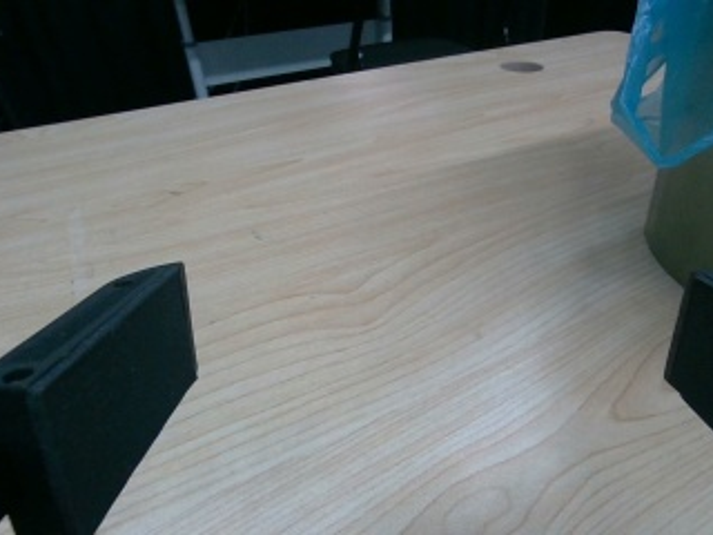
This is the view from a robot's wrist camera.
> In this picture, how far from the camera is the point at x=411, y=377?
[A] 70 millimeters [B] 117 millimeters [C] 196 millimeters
C
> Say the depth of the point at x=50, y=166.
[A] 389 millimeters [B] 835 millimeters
A
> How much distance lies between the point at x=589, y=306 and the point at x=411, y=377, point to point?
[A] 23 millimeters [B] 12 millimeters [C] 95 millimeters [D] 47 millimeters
C
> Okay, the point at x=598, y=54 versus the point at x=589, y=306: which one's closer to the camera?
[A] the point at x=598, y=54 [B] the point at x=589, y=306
B
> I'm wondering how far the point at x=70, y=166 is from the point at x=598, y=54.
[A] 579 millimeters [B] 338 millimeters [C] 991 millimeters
A
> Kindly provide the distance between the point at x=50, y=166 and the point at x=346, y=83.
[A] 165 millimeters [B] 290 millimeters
B
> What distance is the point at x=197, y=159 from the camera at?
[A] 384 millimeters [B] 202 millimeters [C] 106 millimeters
A
